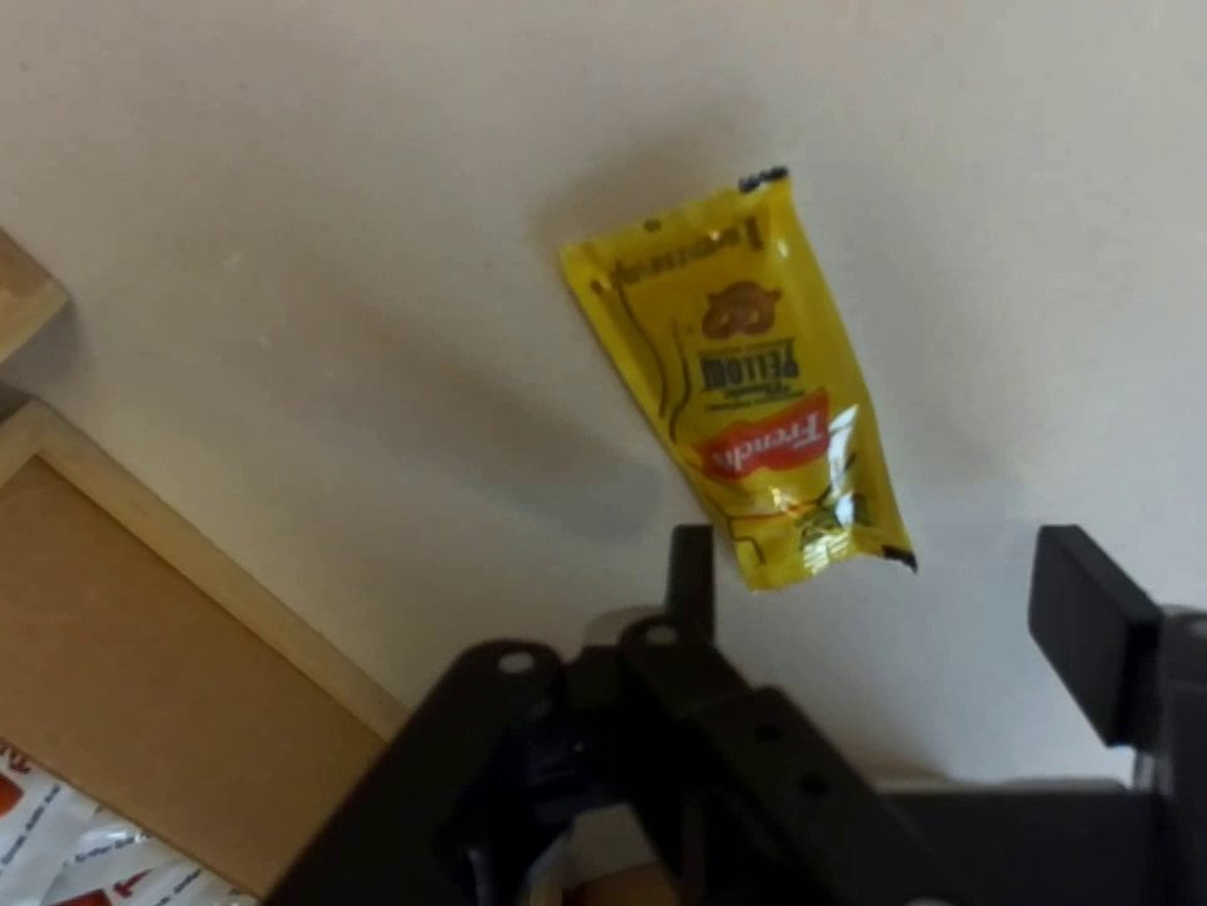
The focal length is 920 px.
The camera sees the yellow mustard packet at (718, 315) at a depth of fourteen centimetres.
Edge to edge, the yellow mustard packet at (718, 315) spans four centimetres.
